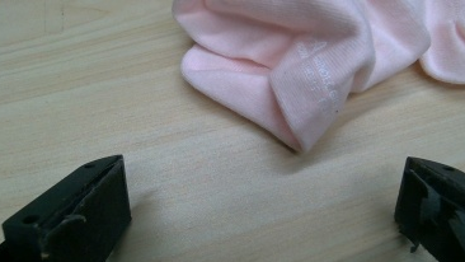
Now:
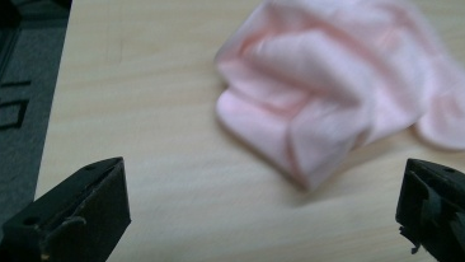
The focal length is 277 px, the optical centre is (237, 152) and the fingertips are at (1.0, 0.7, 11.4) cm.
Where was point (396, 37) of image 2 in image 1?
out of view
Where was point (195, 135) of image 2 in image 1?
[160, 104]
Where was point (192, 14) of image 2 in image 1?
out of view
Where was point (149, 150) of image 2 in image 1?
[106, 128]
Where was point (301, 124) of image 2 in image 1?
[284, 71]
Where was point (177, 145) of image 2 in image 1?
[139, 118]
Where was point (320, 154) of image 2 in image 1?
[312, 103]
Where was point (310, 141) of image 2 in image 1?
[297, 90]
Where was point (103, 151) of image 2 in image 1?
[49, 136]
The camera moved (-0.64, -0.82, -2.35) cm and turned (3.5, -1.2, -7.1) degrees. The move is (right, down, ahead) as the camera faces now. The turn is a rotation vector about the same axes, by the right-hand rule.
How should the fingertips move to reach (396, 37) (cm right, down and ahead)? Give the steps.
In image 1: out of view, so can't triangulate
Depth ≈ 18.4 cm
Right of the camera ≈ 10.7 cm
Down from the camera ≈ -7.8 cm
Offset = (right, down, depth) - fingertips = (10.7, -7.8, 18.4) - (1.0, 0.7, 11.4) = (9.7, -8.5, 7.0) cm
Between the fingers? no
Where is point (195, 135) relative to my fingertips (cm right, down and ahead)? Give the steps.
In image 1: (160, 104)
Lens distortion: small
Without the rotation = (160, 104) rotated by (-3.5, 1.2, 7.1) degrees = (172, 113)
Shift in x = 172 - 195 = -23 px
Pixels from centre = 172 - 237 = -65 px
Depth = (focal length × move right - pixels from centre × move ahead) / shift = (277 × (-0.64) - (-65) × (-2.35)) / (-23) = (-177.28 - 152.75) / (-23) = -330.03 / (-23) = 14.3 cm
Right of the camera = (x - centre x) × depth / focal length = (195 - 237) × 14.3 / 277 = -2.2 cm
Down from the camera = (y - centre y) × depth / focal length = (135 - 152) × 14.3 / 277 = -0.9 cm
Offset = (right, down, depth) - fingertips = (-2.2, -0.9, 14.3) - (1.0, 0.7, 11.4) = (-3.2, -1.6, 2.9) cm
Between the fingers? no
